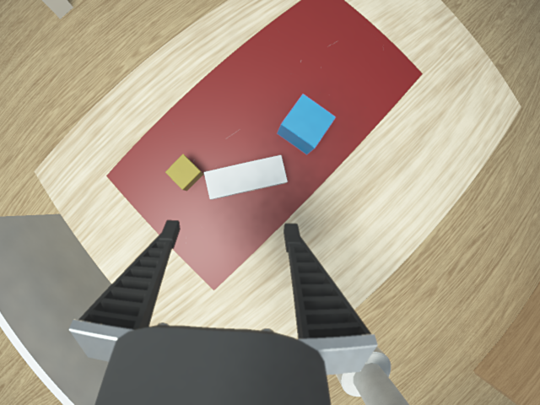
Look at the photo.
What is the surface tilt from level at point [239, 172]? Around 0 deg
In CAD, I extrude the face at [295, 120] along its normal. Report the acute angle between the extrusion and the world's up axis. Around 0 deg
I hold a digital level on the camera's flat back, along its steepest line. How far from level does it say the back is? Around 5 deg
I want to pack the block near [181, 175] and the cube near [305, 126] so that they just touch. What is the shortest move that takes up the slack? Around 12.1 cm
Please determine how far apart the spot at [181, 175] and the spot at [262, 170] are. Around 10.8 cm
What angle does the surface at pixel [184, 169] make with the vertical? Around 90 deg
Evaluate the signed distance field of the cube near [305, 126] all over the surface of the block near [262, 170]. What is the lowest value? Around 2.9 cm
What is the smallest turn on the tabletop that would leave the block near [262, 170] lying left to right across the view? Around 13 deg
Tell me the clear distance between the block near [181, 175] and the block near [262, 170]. Around 0.4 cm
